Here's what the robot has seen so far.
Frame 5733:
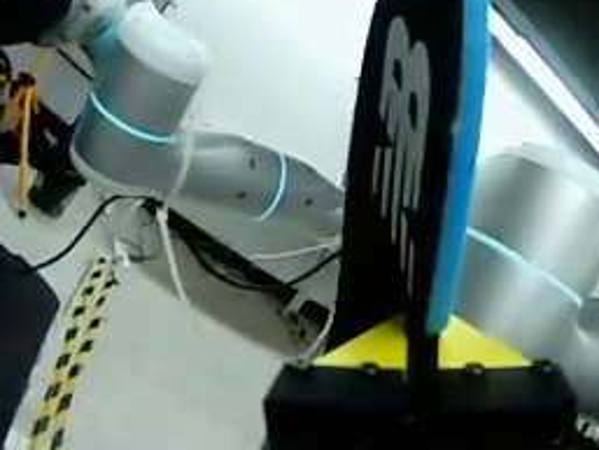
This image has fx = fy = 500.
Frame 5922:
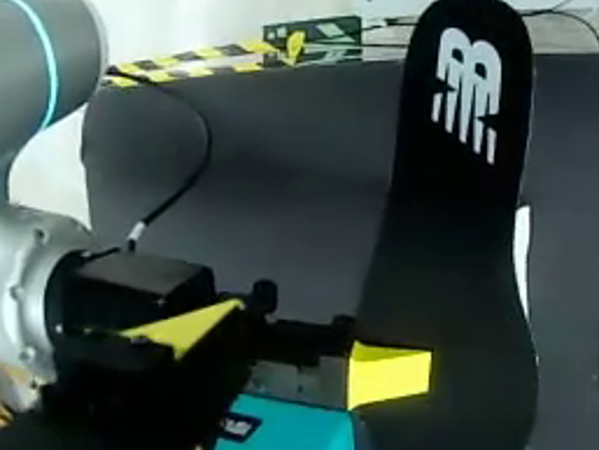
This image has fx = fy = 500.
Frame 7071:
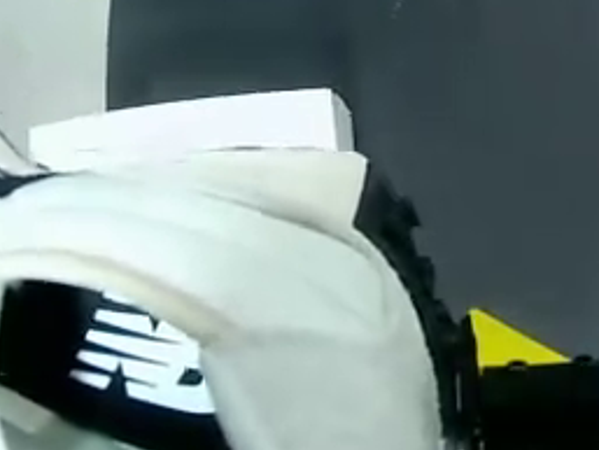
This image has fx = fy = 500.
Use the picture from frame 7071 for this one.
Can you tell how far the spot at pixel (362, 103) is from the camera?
approx. 0.492 m
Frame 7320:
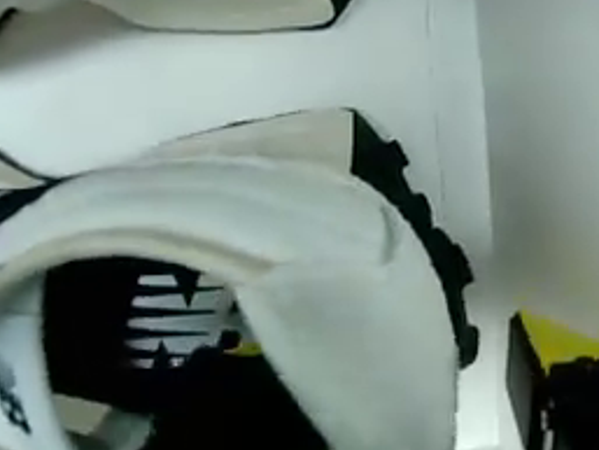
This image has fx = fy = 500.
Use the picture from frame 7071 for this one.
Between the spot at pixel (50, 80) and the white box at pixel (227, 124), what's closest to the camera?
the white box at pixel (227, 124)
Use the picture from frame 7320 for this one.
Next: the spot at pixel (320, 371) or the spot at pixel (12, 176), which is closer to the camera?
the spot at pixel (320, 371)
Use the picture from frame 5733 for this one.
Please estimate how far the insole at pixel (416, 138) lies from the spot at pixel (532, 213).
approx. 0.245 m
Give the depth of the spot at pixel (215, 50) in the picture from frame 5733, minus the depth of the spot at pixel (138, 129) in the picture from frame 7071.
2.500 m
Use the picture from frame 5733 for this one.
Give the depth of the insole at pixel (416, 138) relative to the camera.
approx. 0.107 m
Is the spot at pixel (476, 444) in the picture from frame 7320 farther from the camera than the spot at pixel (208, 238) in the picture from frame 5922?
no
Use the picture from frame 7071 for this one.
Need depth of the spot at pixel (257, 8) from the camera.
approx. 0.508 m
